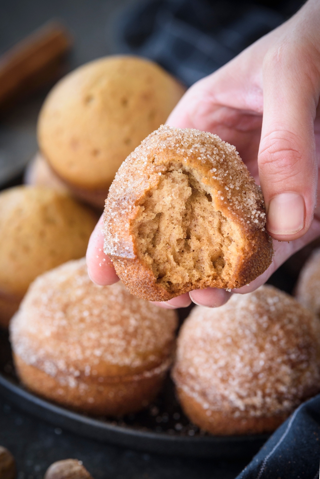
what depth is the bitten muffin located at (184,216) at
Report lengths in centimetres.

approx. 23.5 centimetres

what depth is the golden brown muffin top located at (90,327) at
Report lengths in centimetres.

approx. 30.2 centimetres

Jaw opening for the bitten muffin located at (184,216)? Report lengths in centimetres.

approx. 5.6 centimetres

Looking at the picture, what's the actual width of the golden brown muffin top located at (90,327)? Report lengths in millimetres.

approx. 72 millimetres

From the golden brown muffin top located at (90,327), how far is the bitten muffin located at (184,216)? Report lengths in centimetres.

approx. 9.1 centimetres

